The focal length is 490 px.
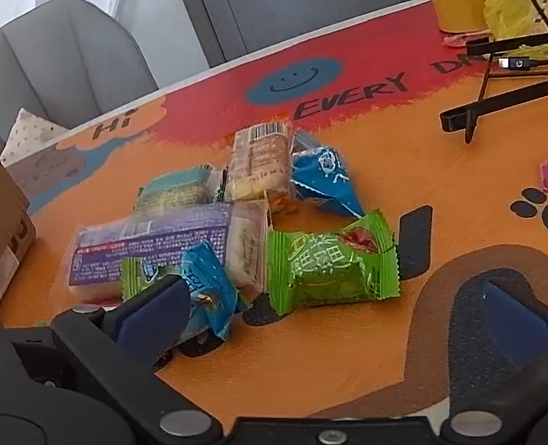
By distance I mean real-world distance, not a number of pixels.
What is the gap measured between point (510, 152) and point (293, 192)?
12.4 centimetres

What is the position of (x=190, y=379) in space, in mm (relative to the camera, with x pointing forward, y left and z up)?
(213, 39, -71)

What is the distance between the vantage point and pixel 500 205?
0.225 metres

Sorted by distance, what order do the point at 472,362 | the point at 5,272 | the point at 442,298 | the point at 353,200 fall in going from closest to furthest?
1. the point at 472,362
2. the point at 442,298
3. the point at 353,200
4. the point at 5,272

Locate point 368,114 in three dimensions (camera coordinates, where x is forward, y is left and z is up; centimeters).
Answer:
(34.3, -6.8, 7.7)

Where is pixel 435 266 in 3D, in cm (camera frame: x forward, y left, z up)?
(21.3, -7.2, -2.1)

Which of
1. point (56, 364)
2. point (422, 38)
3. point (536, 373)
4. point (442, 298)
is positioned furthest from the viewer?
point (422, 38)

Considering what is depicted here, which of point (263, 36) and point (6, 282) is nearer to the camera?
point (6, 282)

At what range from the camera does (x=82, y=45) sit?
3.073 feet

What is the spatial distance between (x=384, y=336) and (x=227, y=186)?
135mm

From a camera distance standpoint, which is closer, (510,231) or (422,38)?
(510,231)

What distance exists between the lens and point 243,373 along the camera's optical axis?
0.677 ft

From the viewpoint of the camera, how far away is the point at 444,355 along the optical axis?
177 mm

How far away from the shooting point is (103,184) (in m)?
0.411

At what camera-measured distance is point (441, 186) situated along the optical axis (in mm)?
253

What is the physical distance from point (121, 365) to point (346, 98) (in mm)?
332

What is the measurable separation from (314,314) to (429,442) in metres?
0.164

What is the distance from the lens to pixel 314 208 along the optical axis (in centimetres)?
27.9

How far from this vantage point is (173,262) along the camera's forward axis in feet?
0.805

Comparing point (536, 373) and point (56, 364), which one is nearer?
point (536, 373)

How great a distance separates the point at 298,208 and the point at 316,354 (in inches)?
4.06

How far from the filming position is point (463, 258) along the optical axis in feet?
0.688

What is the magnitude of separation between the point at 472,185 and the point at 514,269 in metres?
0.065
